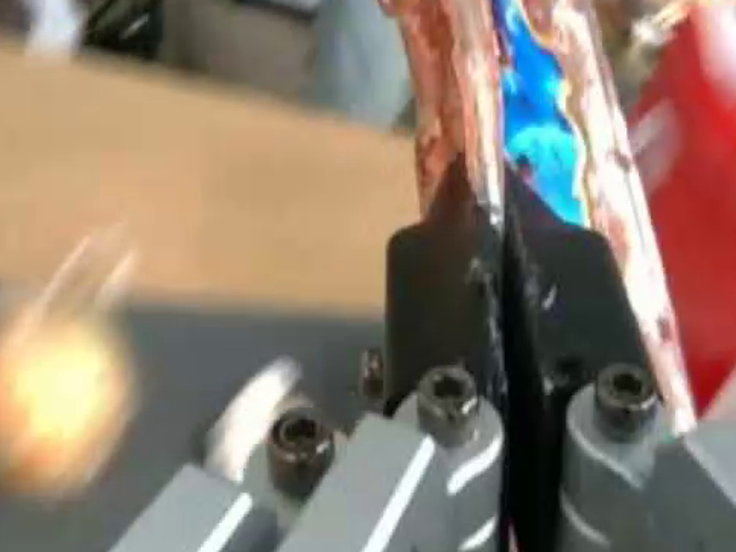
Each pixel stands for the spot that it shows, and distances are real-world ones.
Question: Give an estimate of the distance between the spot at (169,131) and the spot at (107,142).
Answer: 0.060 m

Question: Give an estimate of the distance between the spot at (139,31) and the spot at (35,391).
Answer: 2.064 m

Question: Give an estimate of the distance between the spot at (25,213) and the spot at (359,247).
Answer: 0.261 m

